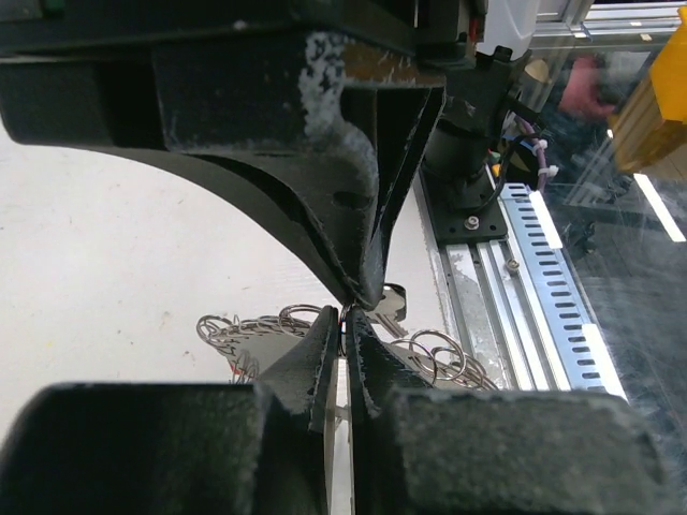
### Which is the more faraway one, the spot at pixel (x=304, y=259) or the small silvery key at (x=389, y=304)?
Between the spot at pixel (x=304, y=259) and the small silvery key at (x=389, y=304), the more distant from the lens is the small silvery key at (x=389, y=304).

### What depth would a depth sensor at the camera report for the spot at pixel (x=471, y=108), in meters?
Seen from the camera, the spot at pixel (x=471, y=108) lies at a depth of 0.341 metres.

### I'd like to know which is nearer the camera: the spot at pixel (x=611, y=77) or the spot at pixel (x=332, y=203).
Checking the spot at pixel (x=611, y=77) against the spot at pixel (x=332, y=203), the one with less depth is the spot at pixel (x=332, y=203).

